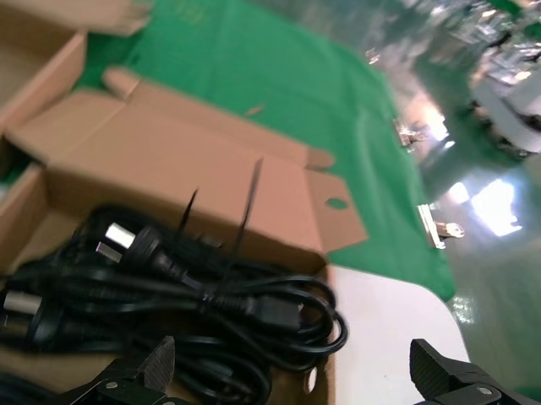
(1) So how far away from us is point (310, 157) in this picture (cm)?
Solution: 45.7
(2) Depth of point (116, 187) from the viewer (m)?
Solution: 0.260
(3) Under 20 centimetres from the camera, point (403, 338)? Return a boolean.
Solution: False
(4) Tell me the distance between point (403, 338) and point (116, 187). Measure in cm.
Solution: 31.7
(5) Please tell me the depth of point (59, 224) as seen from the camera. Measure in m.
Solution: 0.268
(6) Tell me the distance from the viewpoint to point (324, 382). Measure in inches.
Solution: 9.8
